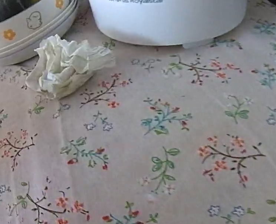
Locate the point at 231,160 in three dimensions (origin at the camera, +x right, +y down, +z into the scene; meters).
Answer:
(0.076, 0.039, 0.206)

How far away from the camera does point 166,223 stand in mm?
181

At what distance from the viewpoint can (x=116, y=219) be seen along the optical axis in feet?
0.625

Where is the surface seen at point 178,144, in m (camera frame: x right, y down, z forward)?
(0.035, 0.028, 0.226)

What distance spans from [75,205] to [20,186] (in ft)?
0.218

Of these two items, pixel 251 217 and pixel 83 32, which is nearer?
pixel 251 217

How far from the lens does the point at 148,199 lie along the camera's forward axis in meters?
0.197

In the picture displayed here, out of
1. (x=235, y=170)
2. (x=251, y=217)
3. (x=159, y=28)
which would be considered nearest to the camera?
(x=251, y=217)

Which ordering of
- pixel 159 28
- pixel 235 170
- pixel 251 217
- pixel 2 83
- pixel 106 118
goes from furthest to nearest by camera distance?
pixel 2 83, pixel 159 28, pixel 106 118, pixel 235 170, pixel 251 217

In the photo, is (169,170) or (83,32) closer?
(169,170)

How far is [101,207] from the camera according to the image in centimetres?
19.9

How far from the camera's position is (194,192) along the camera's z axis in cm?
19.4

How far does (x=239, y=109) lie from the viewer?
24.1cm

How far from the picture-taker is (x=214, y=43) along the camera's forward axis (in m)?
0.321

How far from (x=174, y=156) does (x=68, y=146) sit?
0.102 m

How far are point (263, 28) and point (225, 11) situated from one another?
0.086 meters

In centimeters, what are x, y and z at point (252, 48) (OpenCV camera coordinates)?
(13.8, -8.3, 30.4)

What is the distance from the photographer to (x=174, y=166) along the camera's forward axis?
0.698ft

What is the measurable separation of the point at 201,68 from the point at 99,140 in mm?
137

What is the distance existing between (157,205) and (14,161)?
0.157 metres

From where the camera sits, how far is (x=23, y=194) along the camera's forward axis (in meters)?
0.223

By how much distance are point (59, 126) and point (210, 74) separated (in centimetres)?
17.0
